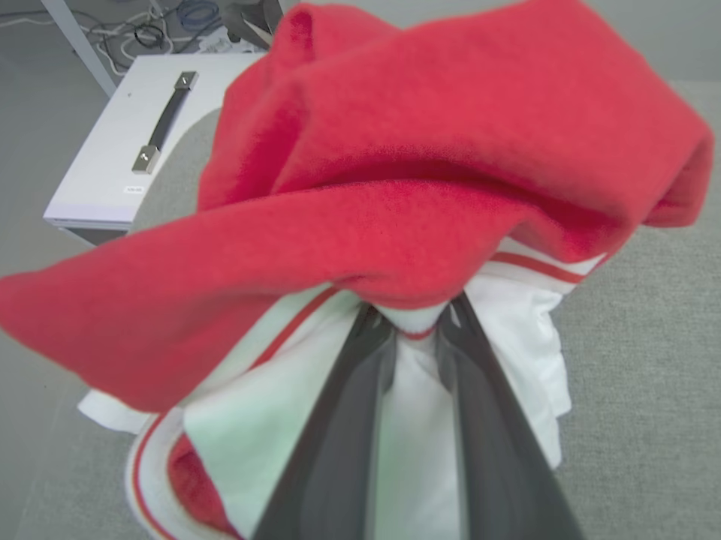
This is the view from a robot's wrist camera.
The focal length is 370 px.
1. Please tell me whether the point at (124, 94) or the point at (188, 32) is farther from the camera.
the point at (188, 32)
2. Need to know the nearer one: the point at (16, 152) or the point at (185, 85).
the point at (185, 85)
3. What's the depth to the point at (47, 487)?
20.6 centimetres
